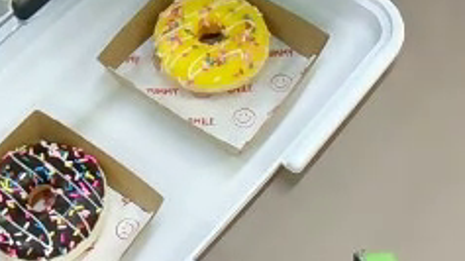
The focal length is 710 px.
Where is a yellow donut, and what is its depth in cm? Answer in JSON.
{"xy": [212, 38], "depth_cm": 57.8}
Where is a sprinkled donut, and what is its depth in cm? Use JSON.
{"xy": [42, 195], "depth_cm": 49.8}
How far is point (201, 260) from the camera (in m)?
0.50
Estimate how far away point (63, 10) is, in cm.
63.5
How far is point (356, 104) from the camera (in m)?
0.53
